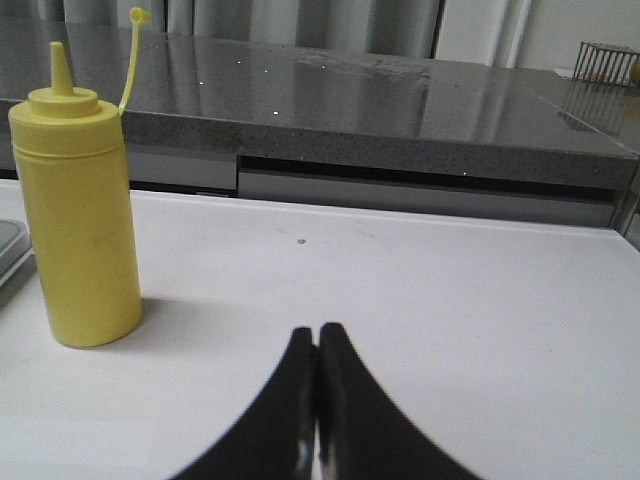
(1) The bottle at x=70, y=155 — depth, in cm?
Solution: 28.6 centimetres
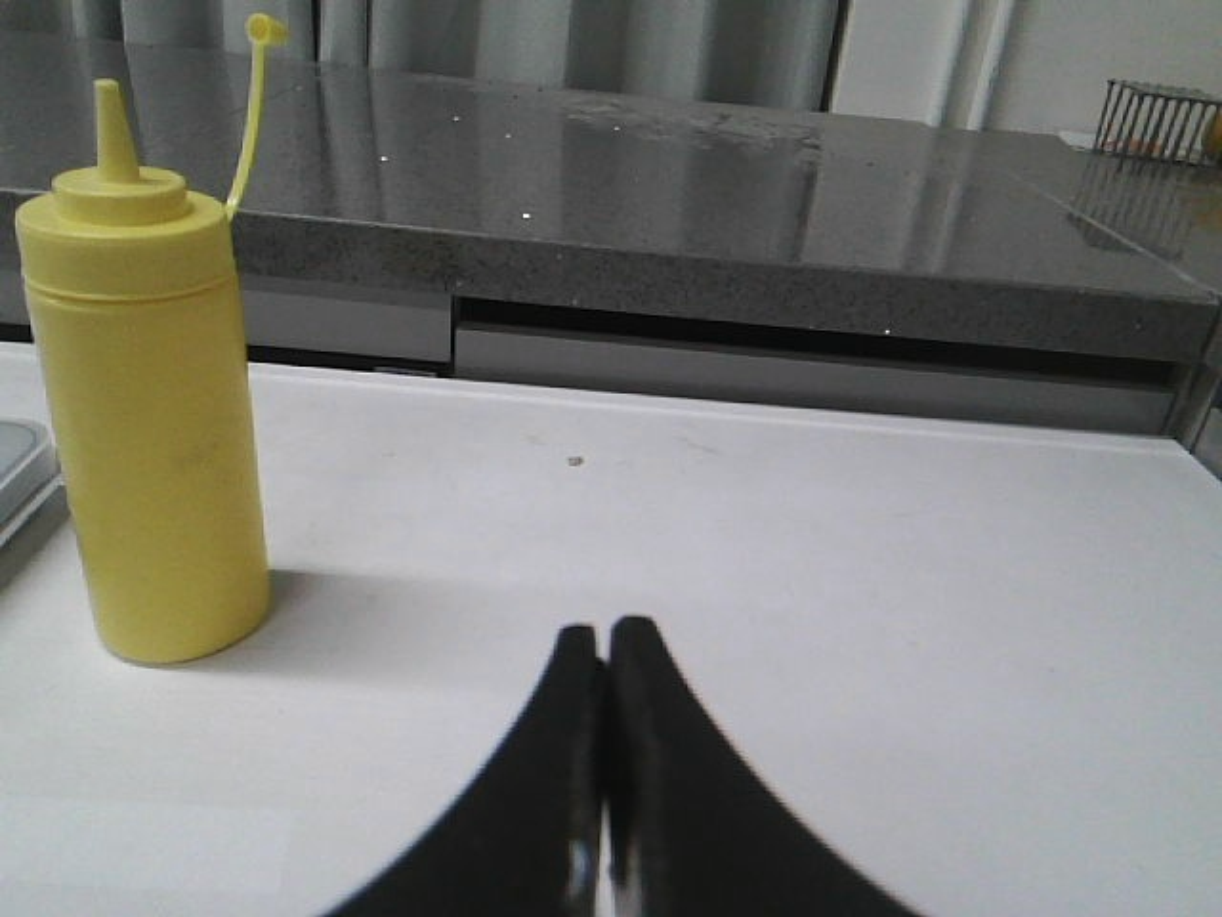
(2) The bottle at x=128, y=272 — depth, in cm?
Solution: 28.4 centimetres
